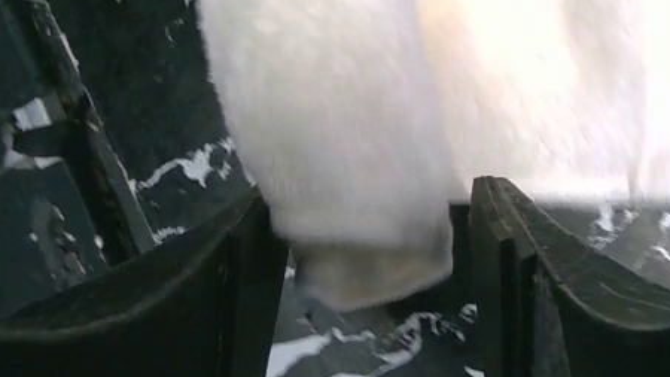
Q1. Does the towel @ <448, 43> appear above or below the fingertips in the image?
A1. In the image, the towel @ <448, 43> is above the fingertips.

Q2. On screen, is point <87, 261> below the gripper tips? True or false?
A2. True.

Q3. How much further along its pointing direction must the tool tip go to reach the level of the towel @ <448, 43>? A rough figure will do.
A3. 4 cm or so.

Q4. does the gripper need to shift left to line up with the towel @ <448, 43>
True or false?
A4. false

